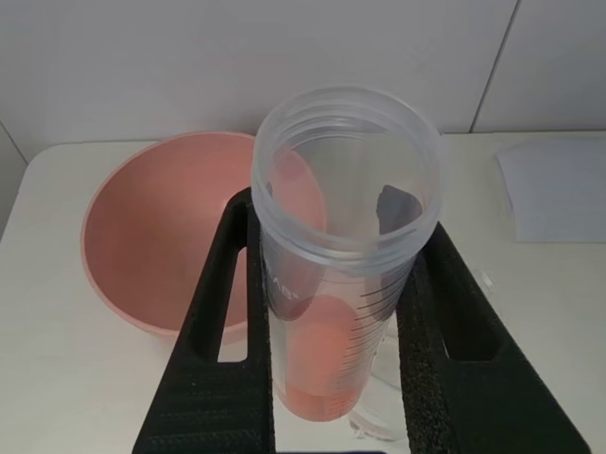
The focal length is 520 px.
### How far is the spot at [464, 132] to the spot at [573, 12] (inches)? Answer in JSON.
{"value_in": 5.0}

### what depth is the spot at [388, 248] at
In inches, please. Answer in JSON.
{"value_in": 3.6}

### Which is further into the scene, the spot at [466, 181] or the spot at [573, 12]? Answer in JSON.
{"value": "spot at [466, 181]"}

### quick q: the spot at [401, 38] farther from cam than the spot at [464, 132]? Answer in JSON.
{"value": false}

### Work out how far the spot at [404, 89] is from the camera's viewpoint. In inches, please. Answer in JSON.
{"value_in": 16.5}

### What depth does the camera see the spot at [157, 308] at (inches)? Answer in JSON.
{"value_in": 13.5}

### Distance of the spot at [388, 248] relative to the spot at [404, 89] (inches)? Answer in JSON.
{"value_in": 13.9}

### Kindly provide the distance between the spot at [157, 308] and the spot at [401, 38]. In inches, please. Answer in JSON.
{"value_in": 10.2}

